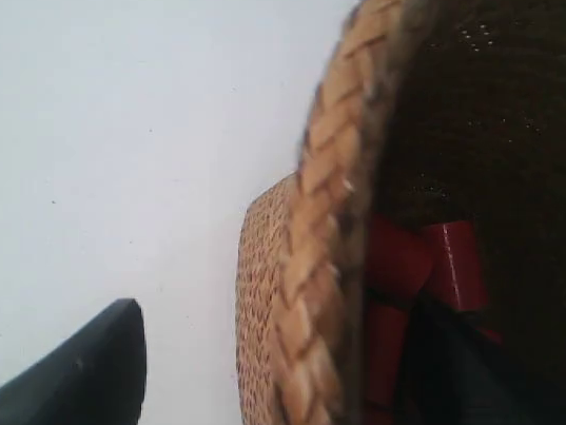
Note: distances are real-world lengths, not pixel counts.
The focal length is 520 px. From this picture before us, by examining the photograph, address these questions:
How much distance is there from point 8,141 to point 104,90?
0.213 ft

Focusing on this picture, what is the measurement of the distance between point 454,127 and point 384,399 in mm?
158

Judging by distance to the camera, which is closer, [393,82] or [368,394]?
[393,82]

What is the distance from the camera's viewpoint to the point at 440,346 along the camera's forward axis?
102mm

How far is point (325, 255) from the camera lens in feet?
0.25

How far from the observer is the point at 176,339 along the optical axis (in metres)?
0.31

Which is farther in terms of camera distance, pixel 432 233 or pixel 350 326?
pixel 432 233

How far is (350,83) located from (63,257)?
25.2 centimetres

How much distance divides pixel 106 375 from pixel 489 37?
0.577ft

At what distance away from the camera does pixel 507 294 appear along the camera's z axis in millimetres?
340

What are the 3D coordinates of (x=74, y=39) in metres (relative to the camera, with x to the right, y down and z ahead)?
(-0.133, -0.110, 0.328)

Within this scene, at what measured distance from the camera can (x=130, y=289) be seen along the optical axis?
0.30m

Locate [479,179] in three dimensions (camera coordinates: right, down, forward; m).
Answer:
(0.120, -0.020, 0.321)

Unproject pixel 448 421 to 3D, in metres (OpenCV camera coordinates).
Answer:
(0.031, 0.039, 0.100)

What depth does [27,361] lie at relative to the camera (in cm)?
27.6

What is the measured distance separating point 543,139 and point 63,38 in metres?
0.29

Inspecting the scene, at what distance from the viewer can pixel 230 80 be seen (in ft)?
1.19

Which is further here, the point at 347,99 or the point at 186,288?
the point at 186,288

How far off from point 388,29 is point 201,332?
9.98 inches

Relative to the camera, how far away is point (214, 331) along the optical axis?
316mm

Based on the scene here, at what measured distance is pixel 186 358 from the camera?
306mm
